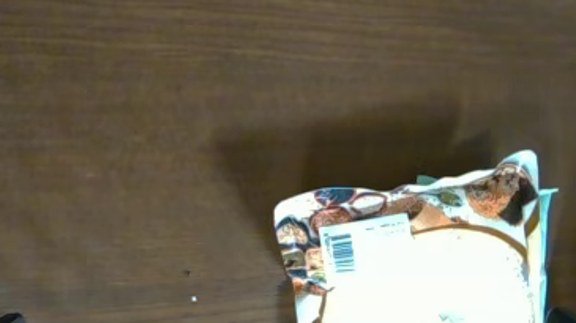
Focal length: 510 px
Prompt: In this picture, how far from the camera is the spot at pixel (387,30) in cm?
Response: 31.3 cm.

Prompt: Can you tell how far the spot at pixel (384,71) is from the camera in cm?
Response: 31.4 cm.

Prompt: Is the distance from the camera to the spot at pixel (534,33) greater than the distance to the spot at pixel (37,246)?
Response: Yes.

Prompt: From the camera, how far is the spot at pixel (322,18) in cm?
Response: 30.5 cm.

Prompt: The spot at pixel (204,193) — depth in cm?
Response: 30.0 cm.

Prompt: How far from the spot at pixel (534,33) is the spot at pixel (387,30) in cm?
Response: 10.1 cm.

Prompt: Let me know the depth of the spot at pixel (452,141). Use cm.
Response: 32.6 cm.

